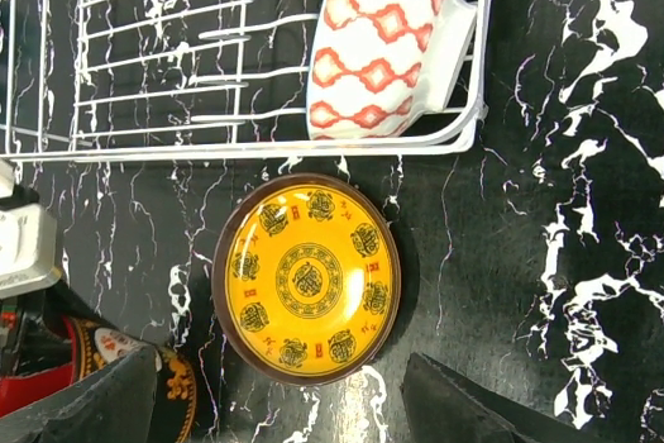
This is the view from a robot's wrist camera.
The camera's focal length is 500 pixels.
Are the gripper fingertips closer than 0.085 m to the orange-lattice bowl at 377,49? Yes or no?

no

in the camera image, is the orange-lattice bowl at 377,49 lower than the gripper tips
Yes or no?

no

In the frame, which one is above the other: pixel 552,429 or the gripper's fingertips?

the gripper's fingertips

